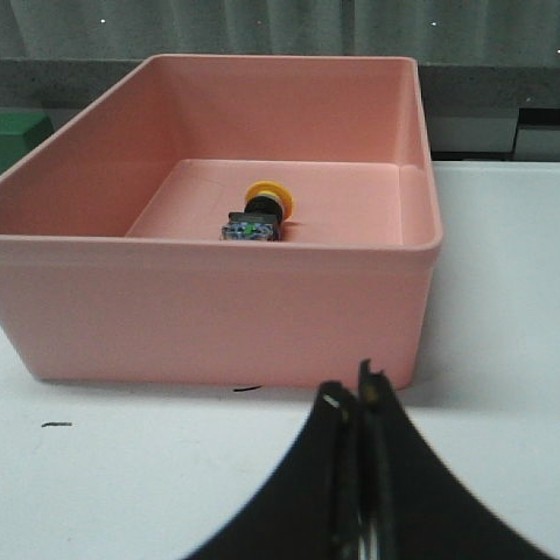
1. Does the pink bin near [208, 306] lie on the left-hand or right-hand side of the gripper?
left
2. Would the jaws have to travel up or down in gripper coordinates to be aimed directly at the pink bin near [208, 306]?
down
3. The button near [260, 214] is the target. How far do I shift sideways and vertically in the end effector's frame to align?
left 0.068 m / down 0.042 m
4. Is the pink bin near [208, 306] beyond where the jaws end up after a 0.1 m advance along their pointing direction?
yes
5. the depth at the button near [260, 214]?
0.426 m
